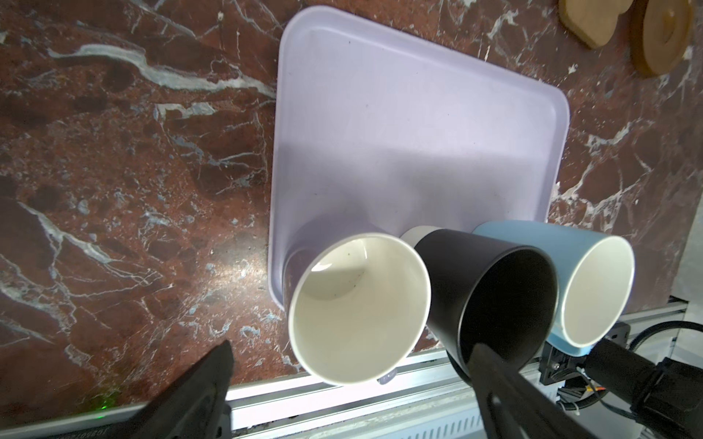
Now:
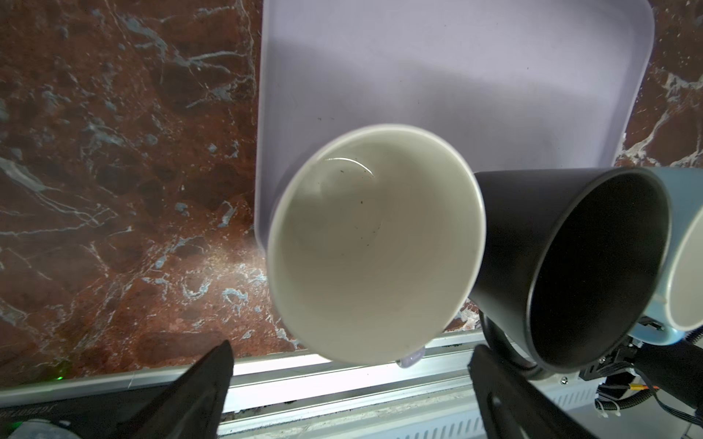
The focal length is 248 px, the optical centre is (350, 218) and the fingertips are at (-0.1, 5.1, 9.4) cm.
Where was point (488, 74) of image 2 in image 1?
[443, 150]
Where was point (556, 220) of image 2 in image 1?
[475, 279]
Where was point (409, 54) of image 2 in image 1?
[382, 142]
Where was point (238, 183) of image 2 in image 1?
[254, 246]
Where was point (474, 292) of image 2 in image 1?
[429, 325]
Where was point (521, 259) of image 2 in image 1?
[456, 301]
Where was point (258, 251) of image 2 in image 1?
[269, 296]
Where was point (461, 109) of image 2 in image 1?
[423, 178]
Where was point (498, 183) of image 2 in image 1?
[447, 242]
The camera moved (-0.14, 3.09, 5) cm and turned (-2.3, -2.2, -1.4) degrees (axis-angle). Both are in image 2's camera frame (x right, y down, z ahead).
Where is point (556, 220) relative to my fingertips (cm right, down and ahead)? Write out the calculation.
Match in image 1: (475, 279)
Lens distortion: small
Corrected for the turn = (475, 279) rotated by (2.3, 2.2, 1.4) degrees = (484, 273)
Parallax in x = 484 - 556 = -72 px
Pixels from centre = 484 - 350 = 134 px
Depth = (focal length * move right - pixels from centre * move ahead) / parallax = (248 * (-0.14) - 134 * 5) / (-72) = (-34.72 - 670) / (-72) = -704.72 / (-72) = 9.8 cm
Right of the camera = (x - centre x) * depth / focal length = (556 - 350) * 9.8 / 248 = 8.1 cm
Down from the camera = (y - centre y) * depth / focal length = (220 - 218) * 9.8 / 248 = 0.1 cm
From the fingertips = (right, down, depth) - fingertips = (8.1, 0.1, 9.8) - (-0.1, 5.1, 9.4) = (8.2, -5.0, 0.4) cm
Between the fingers? no
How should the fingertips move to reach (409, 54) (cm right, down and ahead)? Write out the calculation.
Match in image 1: (382, 142)
Lens distortion: small
Corrected for the turn = (382, 142) rotated by (2.3, 2.2, 1.4) degrees = (394, 131)
Parallax in y = 131 - 54 = 77 px
Pixels from centre = 131 - 218 = -87 px
Depth = (focal length * move down - pixels from centre * move ahead) / parallax = (248 * 3.09 - (-87) * 5) / 77 = (766.32 - (-435)) / 77 = 1201.32 / 77 = 15.6 cm
Right of the camera ~ 3.7 cm
Down from the camera ~ -9.7 cm
From the fingertips = (right, down, depth) - fingertips = (3.7, -9.7, 15.6) - (-0.1, 5.1, 9.4) = (3.8, -14.8, 6.2) cm
Between the fingers? no
